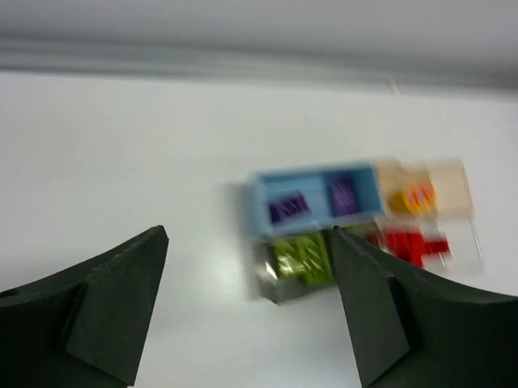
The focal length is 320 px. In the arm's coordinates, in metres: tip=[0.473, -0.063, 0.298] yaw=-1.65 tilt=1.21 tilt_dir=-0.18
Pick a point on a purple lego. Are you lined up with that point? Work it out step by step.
Purple lego: at (346, 205)
Going straight down, the gripper lands at: (200, 277)
Gap right in the picture ≈ 0.202 m
Gap up in the picture ≈ 0.101 m
Picture right, in the arm's axes = (cos(yaw), sin(yaw)) = (cos(-1.65), sin(-1.65)) = (-0.079, -0.997)
Picture up, in the arm's axes = (-sin(yaw), cos(yaw)) = (0.997, -0.079)
Move = gap right × picture right + gap up × picture up = 0.202 × (-0.079, -0.997) + 0.101 × (0.997, -0.079) = (0.085, -0.209) m
Goal = tip + move = (0.473, -0.063) + (0.085, -0.209) = (0.558, -0.272) m
Length of the move = √(0.085² + (-0.209)²) = 0.226 m
Lined up (within 0.02 m)? 0.226 ≥ 0.02, so no
